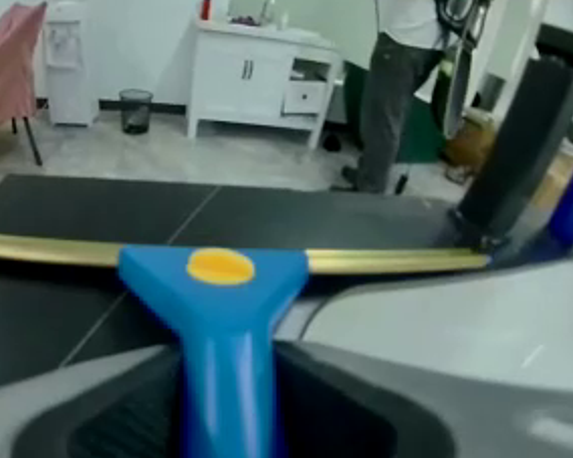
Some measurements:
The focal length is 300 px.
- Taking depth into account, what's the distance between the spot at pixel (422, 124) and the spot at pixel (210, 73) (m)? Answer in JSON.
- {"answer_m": 1.65}
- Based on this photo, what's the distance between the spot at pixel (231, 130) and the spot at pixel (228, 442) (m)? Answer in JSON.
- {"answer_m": 2.24}
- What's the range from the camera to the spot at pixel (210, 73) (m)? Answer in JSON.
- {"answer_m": 1.69}
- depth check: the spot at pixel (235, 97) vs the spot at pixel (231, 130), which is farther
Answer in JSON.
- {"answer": "spot at pixel (231, 130)"}
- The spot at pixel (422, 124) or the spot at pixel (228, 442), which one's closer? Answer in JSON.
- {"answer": "spot at pixel (228, 442)"}
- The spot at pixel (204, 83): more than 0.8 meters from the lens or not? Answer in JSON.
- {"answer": true}
